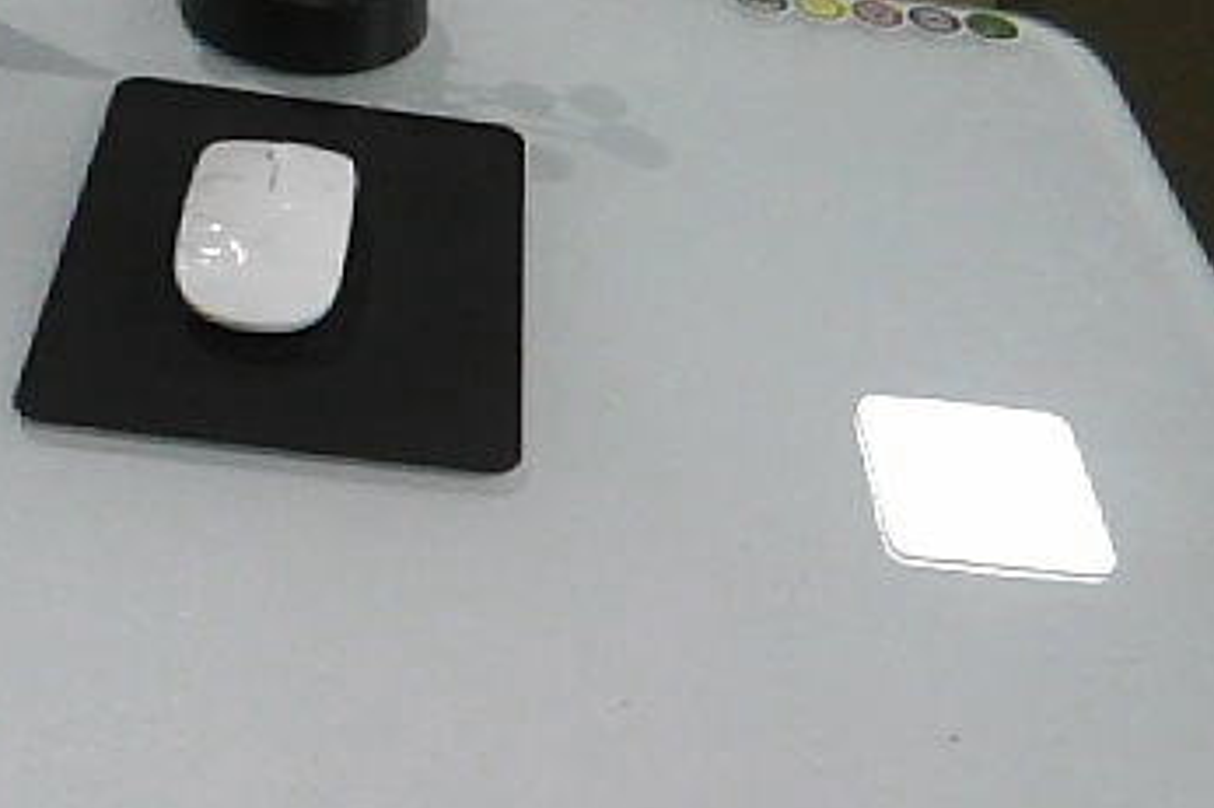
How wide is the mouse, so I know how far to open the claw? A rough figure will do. 6cm
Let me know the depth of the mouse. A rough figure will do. 59cm
